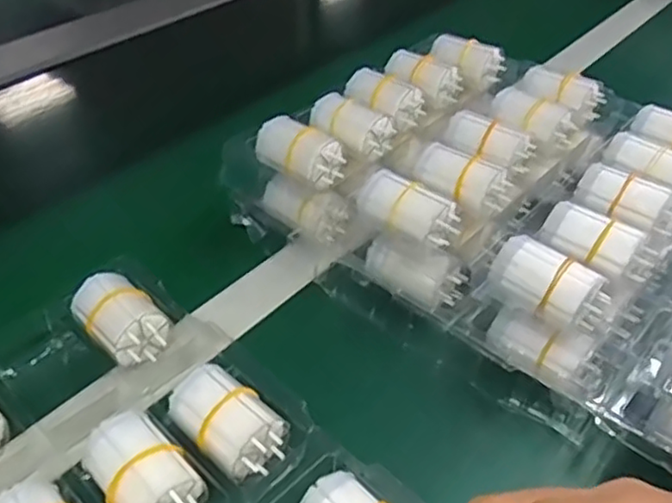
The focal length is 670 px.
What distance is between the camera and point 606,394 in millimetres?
368

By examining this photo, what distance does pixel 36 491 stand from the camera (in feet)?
1.039

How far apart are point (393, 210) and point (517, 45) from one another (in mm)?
901

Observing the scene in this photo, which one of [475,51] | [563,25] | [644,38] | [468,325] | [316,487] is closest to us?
[316,487]

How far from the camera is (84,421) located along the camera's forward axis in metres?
0.366

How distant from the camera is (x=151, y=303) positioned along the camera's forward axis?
1.350 feet

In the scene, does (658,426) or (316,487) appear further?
(658,426)

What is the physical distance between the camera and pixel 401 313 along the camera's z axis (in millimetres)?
429

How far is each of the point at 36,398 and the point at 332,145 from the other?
245mm

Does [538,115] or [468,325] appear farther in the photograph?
[538,115]

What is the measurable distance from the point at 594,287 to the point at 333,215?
0.185 metres

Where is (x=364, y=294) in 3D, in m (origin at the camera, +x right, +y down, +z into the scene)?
(0.019, 0.029, 0.447)

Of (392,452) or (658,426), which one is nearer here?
(658,426)

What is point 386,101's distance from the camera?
0.530 meters

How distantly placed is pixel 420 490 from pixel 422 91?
0.298 m

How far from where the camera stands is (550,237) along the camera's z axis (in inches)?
16.18

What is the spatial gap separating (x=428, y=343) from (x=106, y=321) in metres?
0.194

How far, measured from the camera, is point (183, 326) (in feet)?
1.361

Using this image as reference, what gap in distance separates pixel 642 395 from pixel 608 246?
3.48 inches

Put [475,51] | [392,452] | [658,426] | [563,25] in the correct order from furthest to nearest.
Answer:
[563,25] → [475,51] → [392,452] → [658,426]

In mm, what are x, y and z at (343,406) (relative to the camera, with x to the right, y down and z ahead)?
(5, 106, 460)

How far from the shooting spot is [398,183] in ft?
1.409

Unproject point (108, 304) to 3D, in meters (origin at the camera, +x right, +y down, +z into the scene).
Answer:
(-0.136, 0.032, 0.402)
